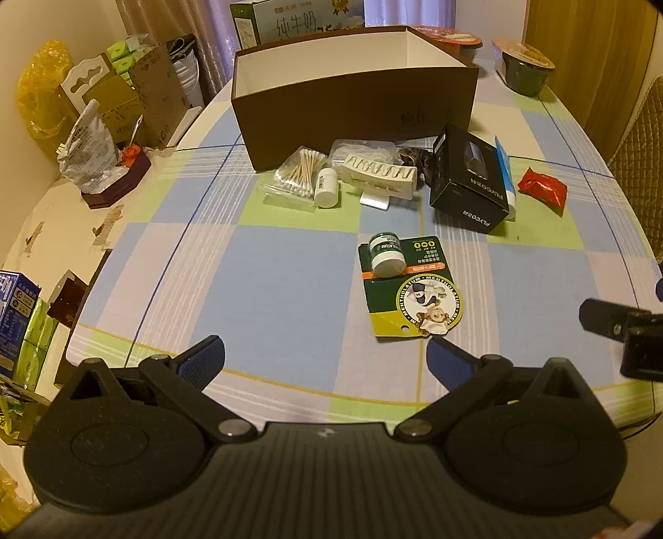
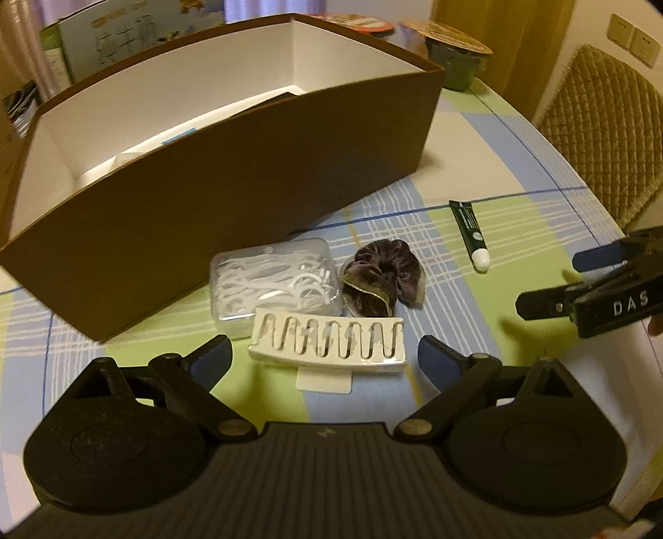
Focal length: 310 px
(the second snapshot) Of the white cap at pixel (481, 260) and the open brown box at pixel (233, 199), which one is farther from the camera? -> white cap
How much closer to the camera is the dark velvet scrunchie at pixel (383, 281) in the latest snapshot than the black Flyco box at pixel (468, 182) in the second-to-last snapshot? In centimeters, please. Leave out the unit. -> 9.7
